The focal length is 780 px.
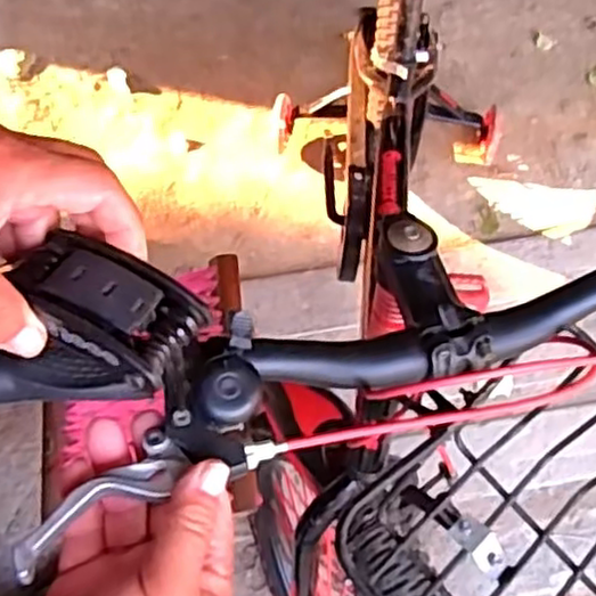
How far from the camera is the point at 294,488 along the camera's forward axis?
1016 millimetres

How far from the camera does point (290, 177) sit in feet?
4.595

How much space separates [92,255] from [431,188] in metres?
1.121

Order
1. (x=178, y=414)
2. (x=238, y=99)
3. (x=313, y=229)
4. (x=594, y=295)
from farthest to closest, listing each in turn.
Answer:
(x=238, y=99) → (x=313, y=229) → (x=594, y=295) → (x=178, y=414)

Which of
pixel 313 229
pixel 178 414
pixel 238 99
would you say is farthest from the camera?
pixel 238 99

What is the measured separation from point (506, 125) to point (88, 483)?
4.006ft

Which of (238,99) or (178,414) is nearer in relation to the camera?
(178,414)

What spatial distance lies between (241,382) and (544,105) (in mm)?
1229

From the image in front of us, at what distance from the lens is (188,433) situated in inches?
14.99

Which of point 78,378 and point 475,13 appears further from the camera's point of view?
point 475,13

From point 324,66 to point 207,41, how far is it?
252mm

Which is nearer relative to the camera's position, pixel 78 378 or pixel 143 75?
pixel 78 378

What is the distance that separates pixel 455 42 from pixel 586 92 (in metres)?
0.272

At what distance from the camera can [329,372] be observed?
1.411 feet

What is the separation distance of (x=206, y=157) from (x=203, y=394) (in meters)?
1.105

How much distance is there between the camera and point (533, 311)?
1.514 feet

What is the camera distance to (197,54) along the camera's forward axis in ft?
5.068

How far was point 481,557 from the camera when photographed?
1.975ft

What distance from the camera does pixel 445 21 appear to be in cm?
150.4

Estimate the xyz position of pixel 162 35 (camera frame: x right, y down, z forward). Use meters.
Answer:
(-0.273, -0.529, 1.554)

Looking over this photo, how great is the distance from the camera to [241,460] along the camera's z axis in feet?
1.224

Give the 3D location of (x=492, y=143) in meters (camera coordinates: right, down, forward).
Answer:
(0.349, -0.278, 1.357)

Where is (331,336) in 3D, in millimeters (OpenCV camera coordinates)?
(55, 63, 1275)
